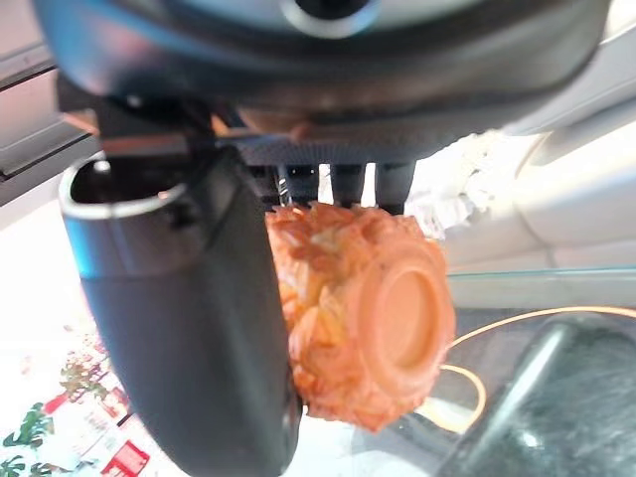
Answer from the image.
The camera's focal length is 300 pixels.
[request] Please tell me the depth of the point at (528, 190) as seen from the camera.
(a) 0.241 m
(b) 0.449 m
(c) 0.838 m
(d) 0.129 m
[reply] (b)
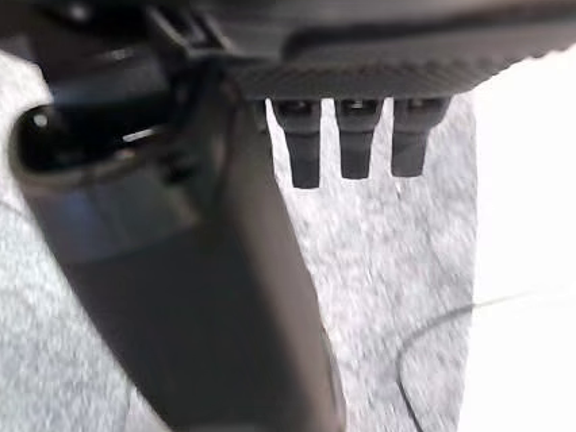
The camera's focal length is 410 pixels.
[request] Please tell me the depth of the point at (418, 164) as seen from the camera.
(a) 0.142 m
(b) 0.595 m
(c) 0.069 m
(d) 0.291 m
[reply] (a)
